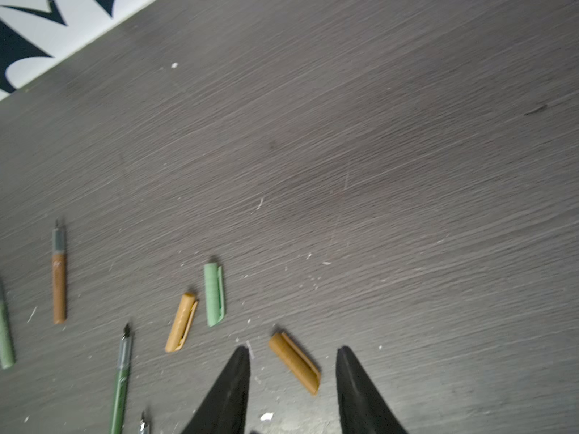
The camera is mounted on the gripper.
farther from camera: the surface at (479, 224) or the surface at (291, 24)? surface at (291, 24)
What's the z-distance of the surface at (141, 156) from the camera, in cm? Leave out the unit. 31.3
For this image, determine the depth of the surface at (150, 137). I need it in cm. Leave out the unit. 31.3
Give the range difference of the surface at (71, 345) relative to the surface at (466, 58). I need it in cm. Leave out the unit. 8.2
